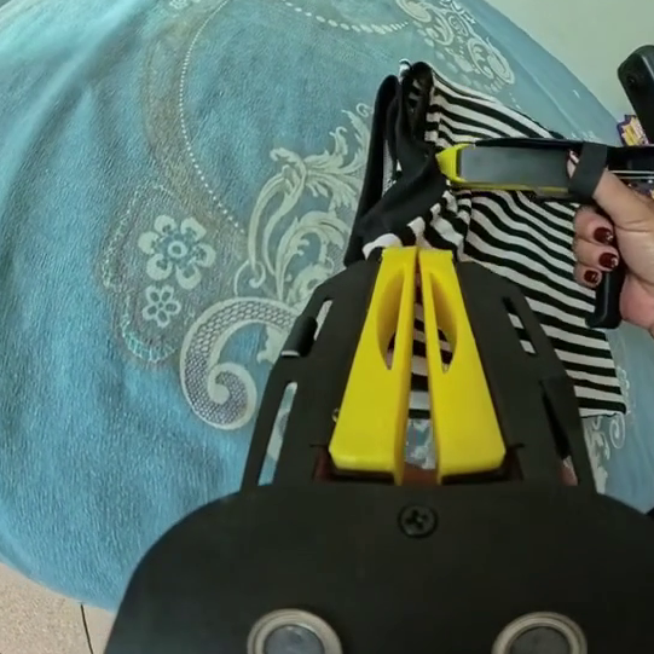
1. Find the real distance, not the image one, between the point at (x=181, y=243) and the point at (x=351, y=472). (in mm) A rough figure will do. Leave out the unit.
183
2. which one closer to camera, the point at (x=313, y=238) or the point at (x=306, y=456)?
point at (x=306, y=456)
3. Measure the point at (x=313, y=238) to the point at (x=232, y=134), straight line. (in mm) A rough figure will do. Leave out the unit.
105
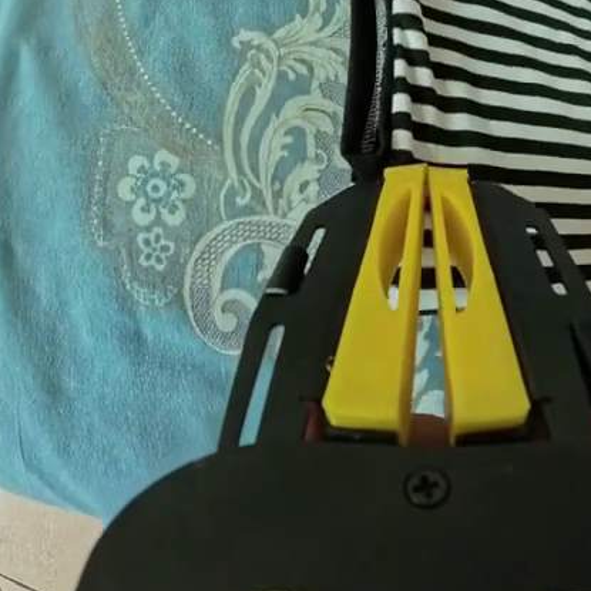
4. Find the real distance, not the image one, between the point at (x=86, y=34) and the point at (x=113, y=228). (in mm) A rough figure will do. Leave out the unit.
138
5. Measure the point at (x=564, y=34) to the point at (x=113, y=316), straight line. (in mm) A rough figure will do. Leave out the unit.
396
